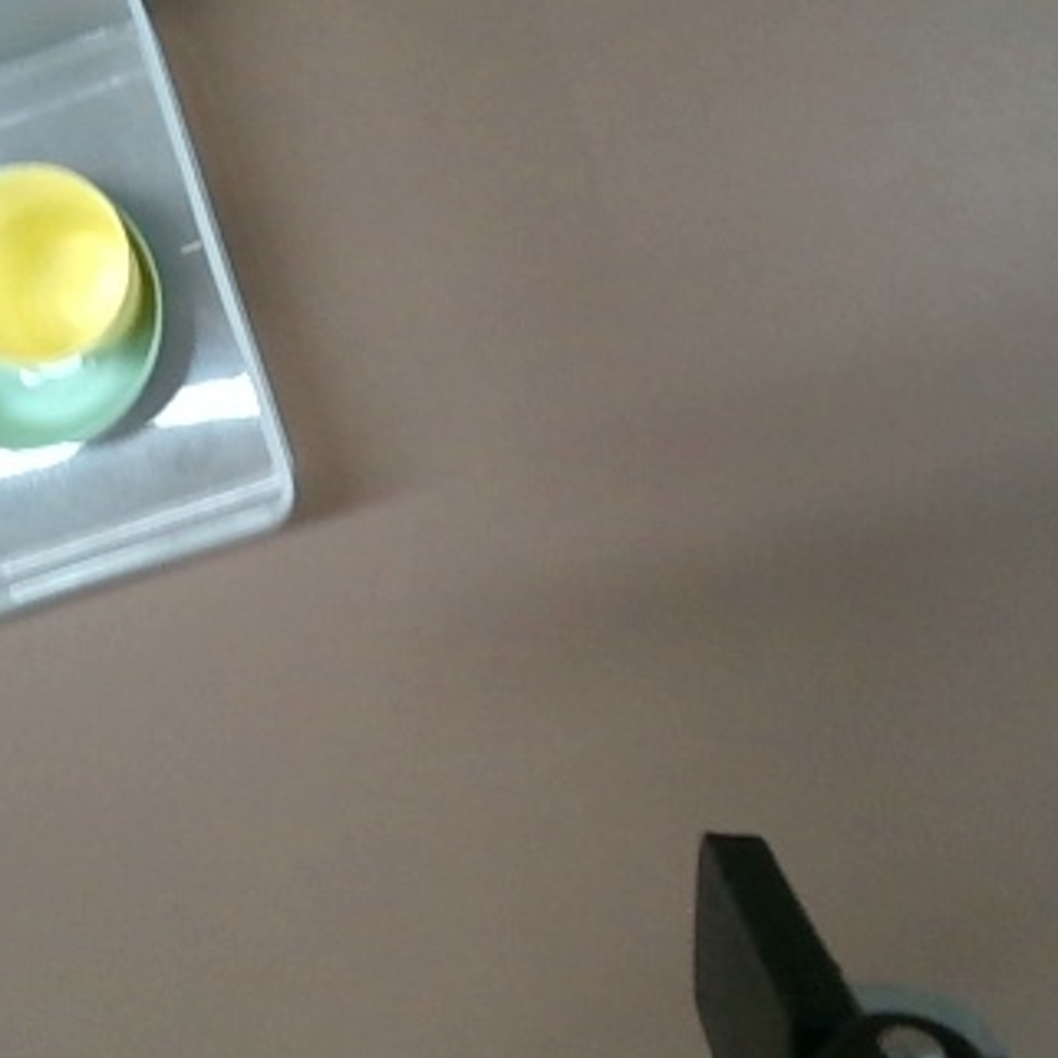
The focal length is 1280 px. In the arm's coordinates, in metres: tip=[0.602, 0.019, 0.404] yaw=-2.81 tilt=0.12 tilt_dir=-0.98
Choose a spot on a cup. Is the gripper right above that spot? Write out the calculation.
Cup: pixel (37, 262)
Spot straight below the gripper: (411, 591)
Offset right in the picture ≈ -0.145 m
Offset up in the picture ≈ 0.141 m
Picture right, in the arm's axes = (cos(yaw), sin(yaw)) = (cos(-2.81), sin(-2.81)) = (-0.946, -0.326)
Picture up, in the arm's axes = (-sin(yaw), cos(yaw)) = (0.326, -0.946)
Move = offset right · picture right + offset up · picture up = -0.145 · (-0.946, -0.326) + 0.141 · (0.326, -0.946) = (0.183, -0.086) m
Goal = tip + move = (0.602, 0.019) + (0.183, -0.086) = (0.785, -0.067) m
Distance to move = √(0.183² + (-0.086)²) = 0.202 m
Lined up (within 0.02 m)? 0.202 ≥ 0.02, so no
